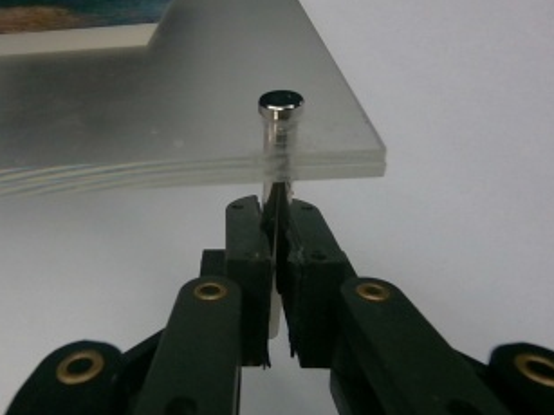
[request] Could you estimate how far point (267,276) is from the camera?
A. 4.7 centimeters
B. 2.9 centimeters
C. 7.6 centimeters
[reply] C
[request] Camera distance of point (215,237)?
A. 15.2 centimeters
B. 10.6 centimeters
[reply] A
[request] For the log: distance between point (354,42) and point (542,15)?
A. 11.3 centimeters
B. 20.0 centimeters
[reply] A
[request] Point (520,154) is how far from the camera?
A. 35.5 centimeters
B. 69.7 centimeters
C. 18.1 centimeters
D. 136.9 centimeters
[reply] C
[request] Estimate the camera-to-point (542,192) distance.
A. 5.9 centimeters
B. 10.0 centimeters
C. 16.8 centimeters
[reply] C
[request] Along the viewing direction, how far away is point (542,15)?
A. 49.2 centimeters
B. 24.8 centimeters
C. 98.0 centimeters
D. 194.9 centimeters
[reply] B
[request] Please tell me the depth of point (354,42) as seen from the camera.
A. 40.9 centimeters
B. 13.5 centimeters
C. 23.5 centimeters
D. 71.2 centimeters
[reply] C
